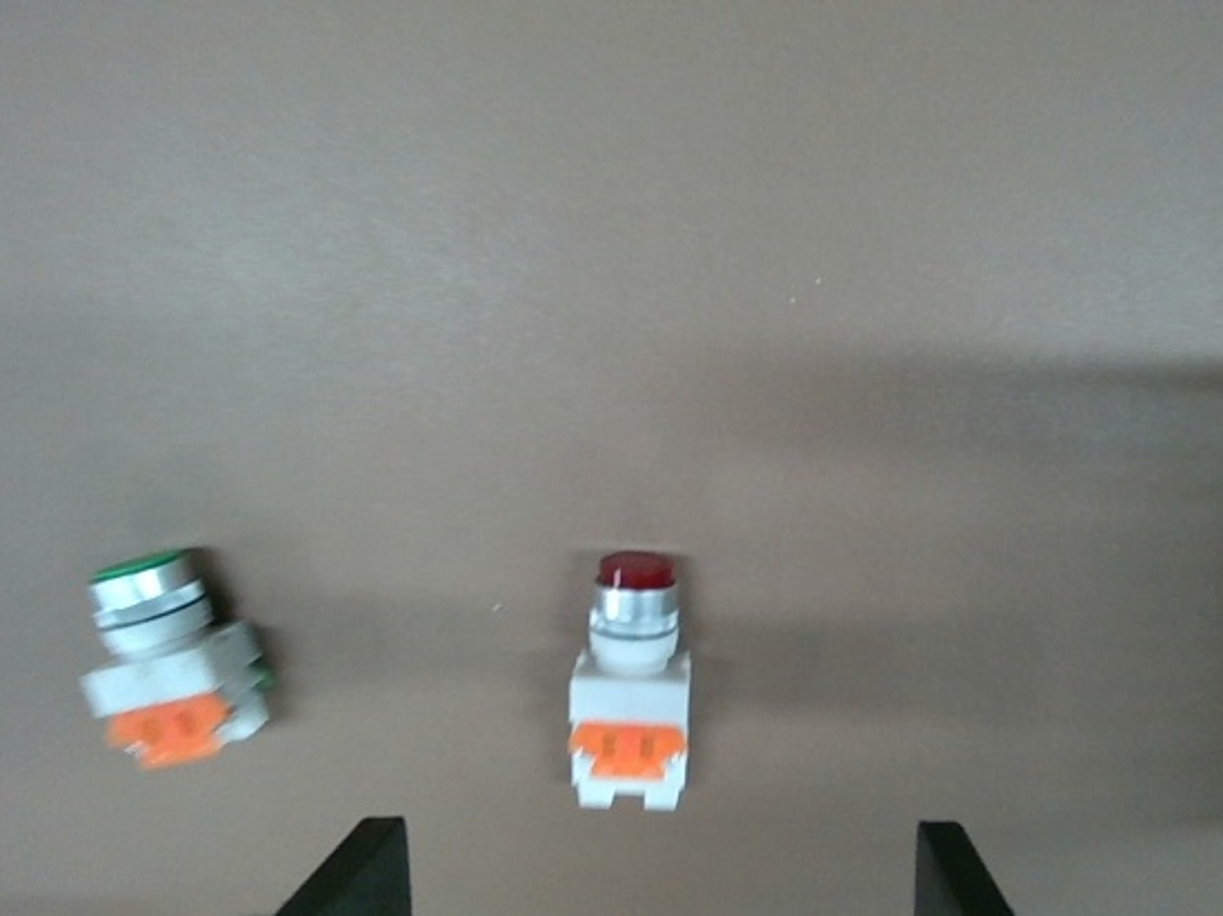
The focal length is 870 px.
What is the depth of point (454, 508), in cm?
27.9
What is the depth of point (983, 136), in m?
0.258
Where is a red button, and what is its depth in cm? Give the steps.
Location: (623, 568)
Edges: (599, 571), (672, 571)
Apparent size = 672 - 599 = 73 px
Physical size ~ 2.3 cm
Depth = focal length * physical size / apparent size = 870 * 2.3 / 73 = 27.4 cm
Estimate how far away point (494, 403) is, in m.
0.271
